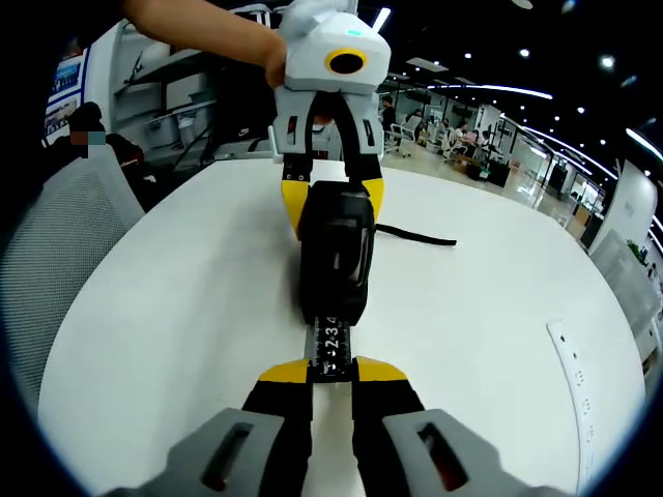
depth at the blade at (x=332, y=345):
0.13m.
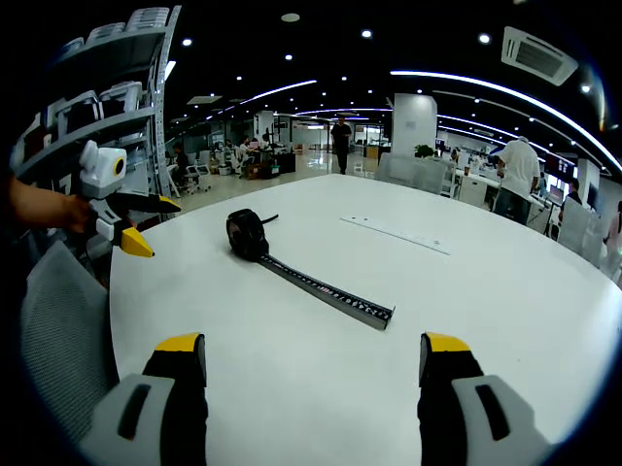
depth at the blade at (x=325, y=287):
0.29m.
